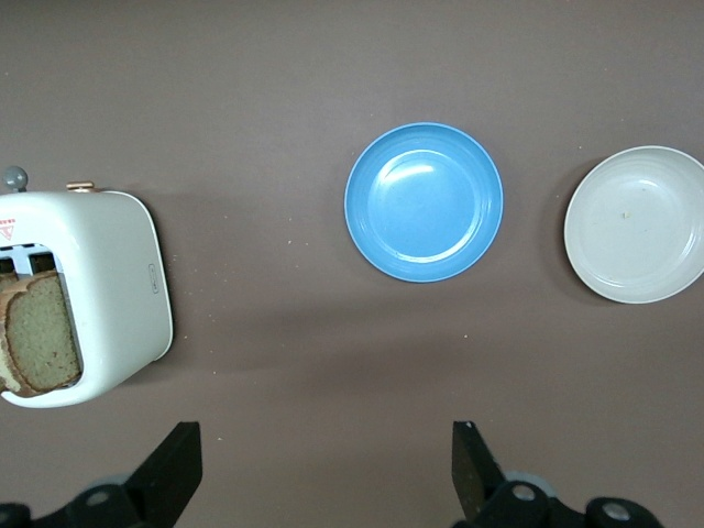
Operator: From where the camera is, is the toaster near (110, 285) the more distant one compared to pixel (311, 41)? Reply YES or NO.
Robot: NO
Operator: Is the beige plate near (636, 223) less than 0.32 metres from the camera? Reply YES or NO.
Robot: NO
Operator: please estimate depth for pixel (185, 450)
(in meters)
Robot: Depth: 0.14 metres.
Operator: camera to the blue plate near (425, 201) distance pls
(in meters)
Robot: About 0.55 metres.
